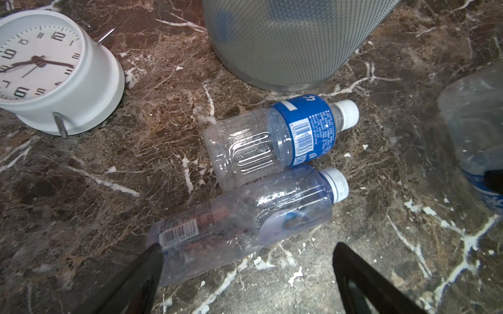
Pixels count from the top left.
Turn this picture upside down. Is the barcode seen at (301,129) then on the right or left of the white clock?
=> left
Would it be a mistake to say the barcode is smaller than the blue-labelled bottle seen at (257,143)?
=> no
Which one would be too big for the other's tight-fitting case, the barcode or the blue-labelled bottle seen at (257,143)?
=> the blue-labelled bottle
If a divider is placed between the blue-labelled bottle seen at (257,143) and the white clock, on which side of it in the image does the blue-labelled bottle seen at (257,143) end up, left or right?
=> right
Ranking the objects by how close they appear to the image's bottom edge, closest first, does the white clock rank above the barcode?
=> no
